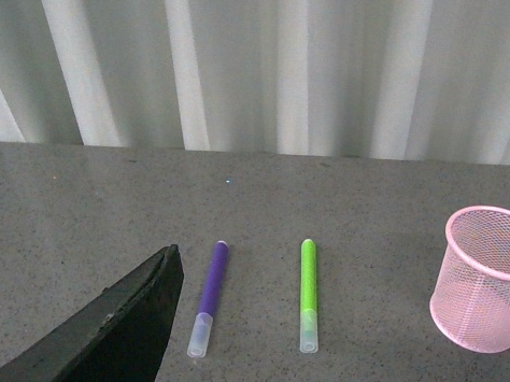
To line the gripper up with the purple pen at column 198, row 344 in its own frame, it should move 10.5 cm left and 23.8 cm down.
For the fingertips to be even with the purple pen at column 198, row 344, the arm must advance 16.5 cm.
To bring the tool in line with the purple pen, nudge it left.
